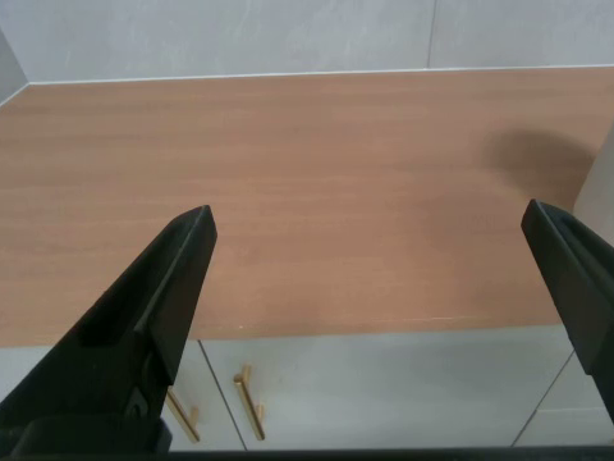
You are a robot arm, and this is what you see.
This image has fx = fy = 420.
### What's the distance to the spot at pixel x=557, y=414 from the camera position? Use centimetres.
It's 49.4 cm away.

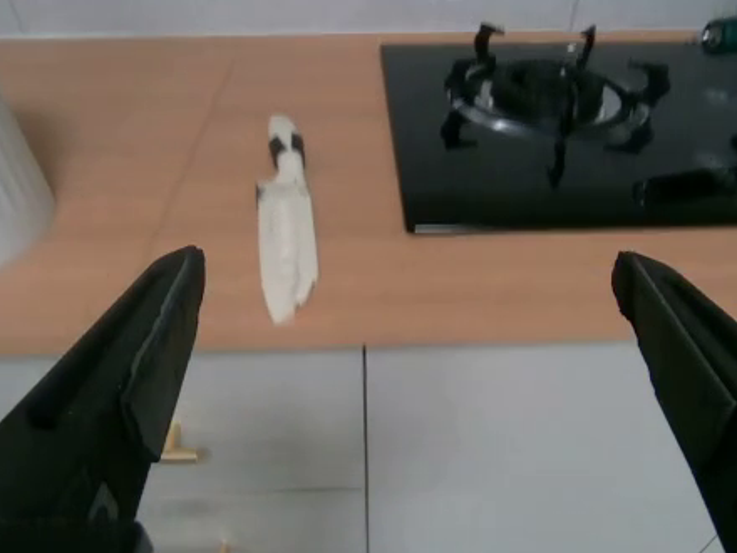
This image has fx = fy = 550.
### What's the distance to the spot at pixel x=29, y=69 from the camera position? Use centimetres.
It's 65.4 cm away.

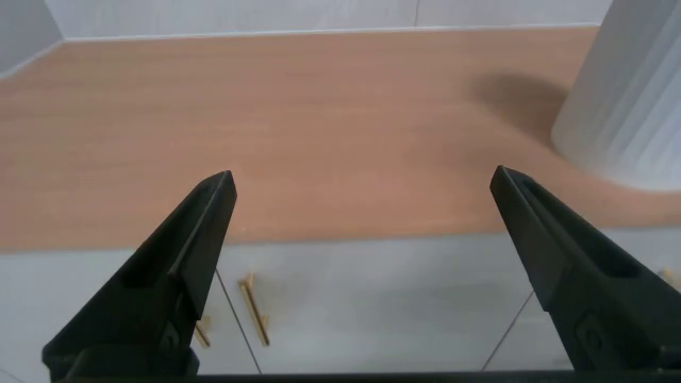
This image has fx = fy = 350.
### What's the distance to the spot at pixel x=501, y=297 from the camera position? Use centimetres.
It's 40.8 cm away.

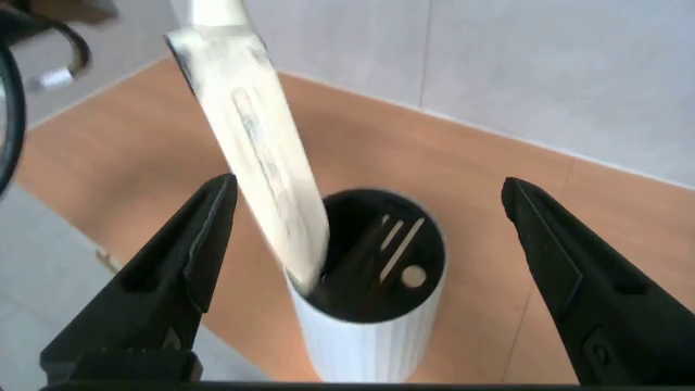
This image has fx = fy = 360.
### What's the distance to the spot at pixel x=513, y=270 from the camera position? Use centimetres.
It's 47.3 cm away.

